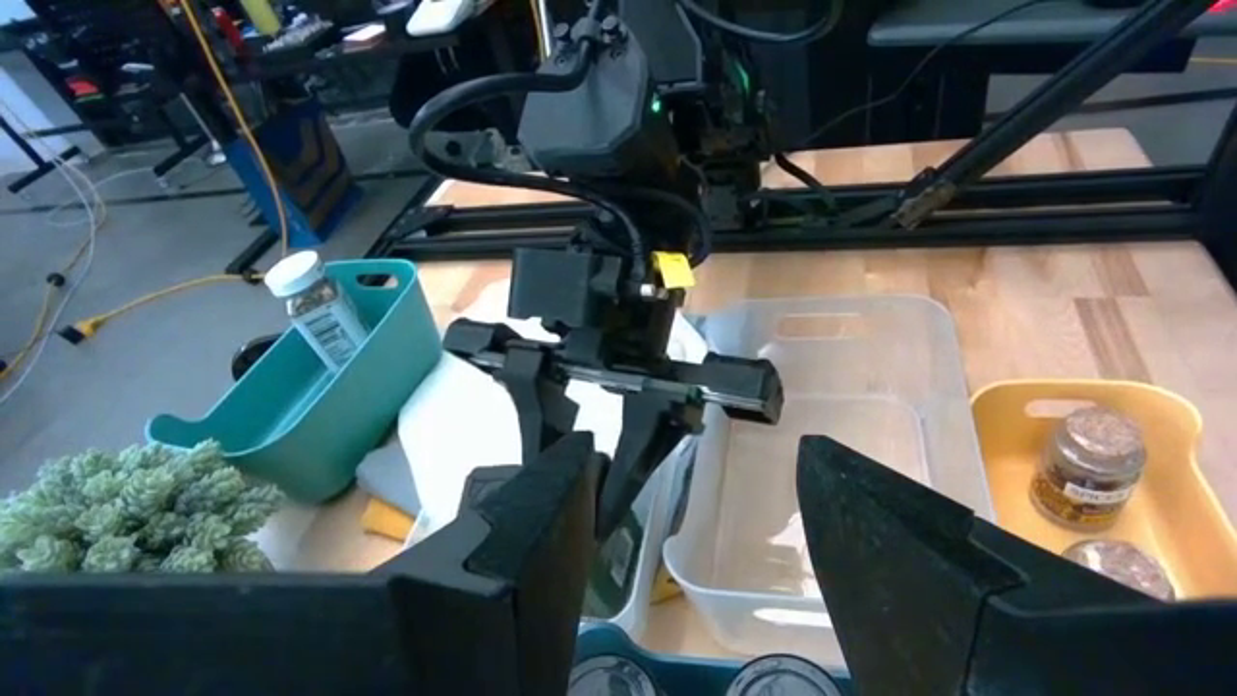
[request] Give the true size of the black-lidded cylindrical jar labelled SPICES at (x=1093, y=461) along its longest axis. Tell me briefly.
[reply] I'd say 66 mm.
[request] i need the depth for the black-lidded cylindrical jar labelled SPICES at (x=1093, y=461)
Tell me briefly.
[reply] 296 mm, roughly.
